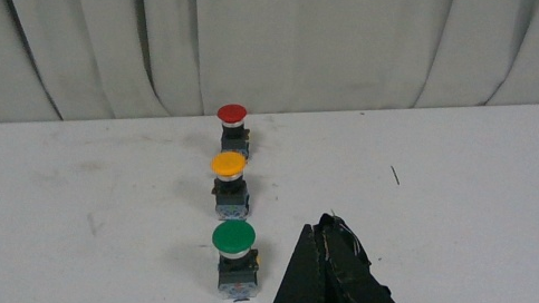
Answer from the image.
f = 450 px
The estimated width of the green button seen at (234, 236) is 4 cm.
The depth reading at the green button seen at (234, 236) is 39 cm.
